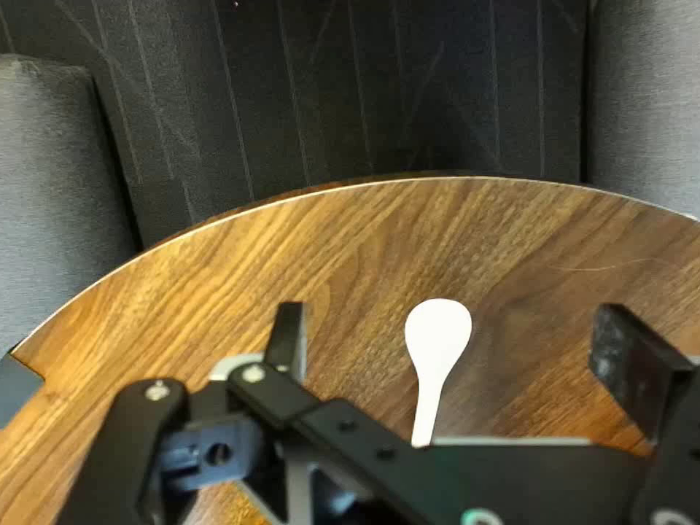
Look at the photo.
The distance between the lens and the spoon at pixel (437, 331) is 12.3 inches.
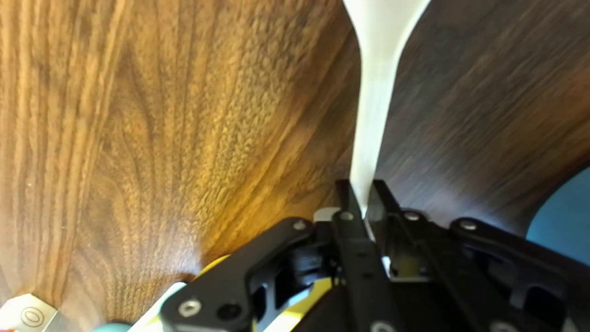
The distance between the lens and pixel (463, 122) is 6.7 inches.
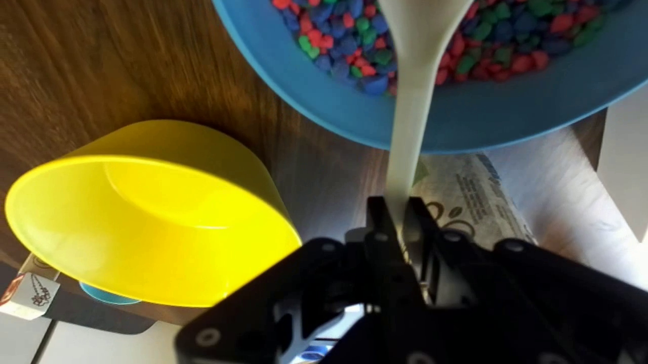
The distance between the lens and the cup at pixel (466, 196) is 8.1 inches.
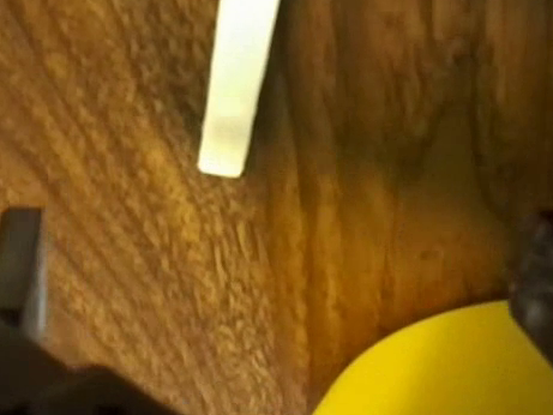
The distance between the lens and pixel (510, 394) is 7.5 inches.
